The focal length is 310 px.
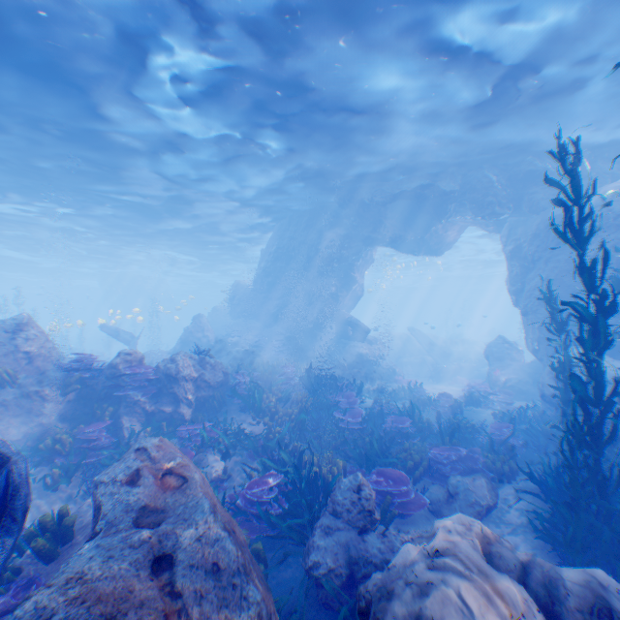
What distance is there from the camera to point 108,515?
13.7 ft

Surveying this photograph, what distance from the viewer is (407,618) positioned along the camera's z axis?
263 cm

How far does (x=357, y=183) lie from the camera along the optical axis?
18.5m

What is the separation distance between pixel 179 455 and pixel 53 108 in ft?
47.2

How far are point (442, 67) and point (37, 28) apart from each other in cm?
1215

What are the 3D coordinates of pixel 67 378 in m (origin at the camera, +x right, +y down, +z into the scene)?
(-7.50, 2.11, 9.59)

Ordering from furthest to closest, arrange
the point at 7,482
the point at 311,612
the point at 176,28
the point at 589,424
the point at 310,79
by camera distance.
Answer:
the point at 310,79, the point at 176,28, the point at 589,424, the point at 311,612, the point at 7,482

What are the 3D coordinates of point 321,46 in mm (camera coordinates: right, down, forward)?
(337, -7977, 9367)

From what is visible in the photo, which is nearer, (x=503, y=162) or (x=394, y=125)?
(x=394, y=125)

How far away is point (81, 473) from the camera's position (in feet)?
26.5

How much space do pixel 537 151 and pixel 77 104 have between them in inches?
797

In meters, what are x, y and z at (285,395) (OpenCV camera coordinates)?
(-0.94, 3.27, 11.84)

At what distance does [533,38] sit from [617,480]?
1167 cm

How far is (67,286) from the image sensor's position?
66.3 m

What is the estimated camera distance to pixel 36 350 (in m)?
10.6

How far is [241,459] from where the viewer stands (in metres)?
9.48

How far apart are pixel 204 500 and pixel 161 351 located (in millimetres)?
19131

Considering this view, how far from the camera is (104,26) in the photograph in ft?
28.7

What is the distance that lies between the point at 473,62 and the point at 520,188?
869cm

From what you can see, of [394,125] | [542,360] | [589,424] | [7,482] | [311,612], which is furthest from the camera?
[542,360]

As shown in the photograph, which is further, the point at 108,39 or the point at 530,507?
the point at 108,39

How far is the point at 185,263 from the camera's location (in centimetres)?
4200
